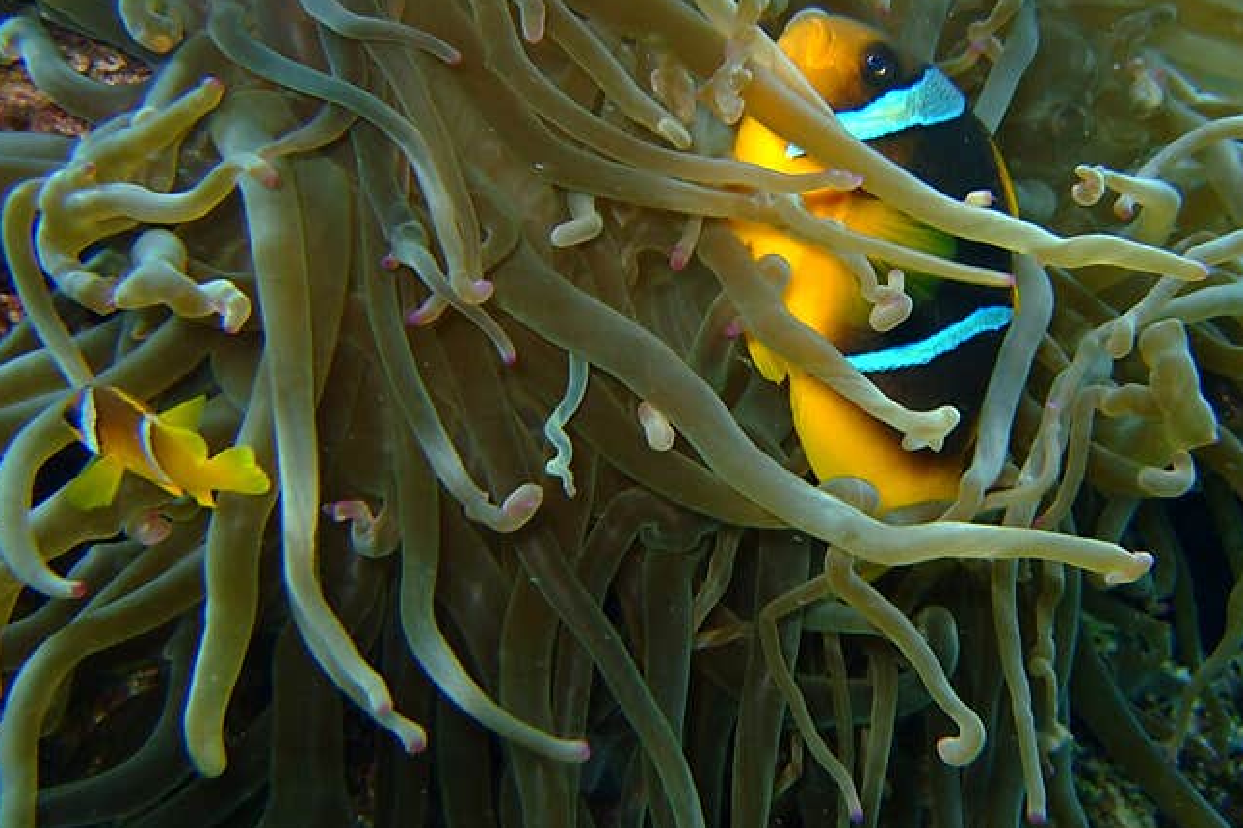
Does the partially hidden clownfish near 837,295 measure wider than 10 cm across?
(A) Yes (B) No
(B)
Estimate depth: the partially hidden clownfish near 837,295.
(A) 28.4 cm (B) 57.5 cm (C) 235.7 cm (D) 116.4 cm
(A)
